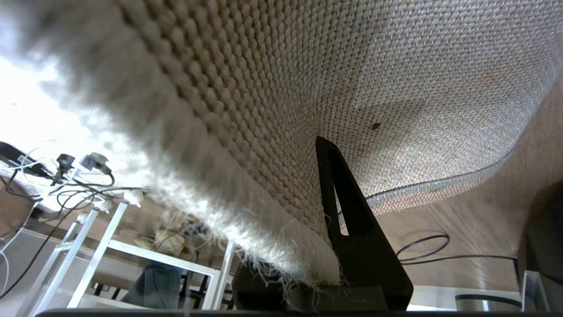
[INFO] point (49,151) depth value: 0.61 metres
[INFO] camera range to point (32,164): 0.70 metres
[INFO] point (22,115) depth estimate: 0.54 metres
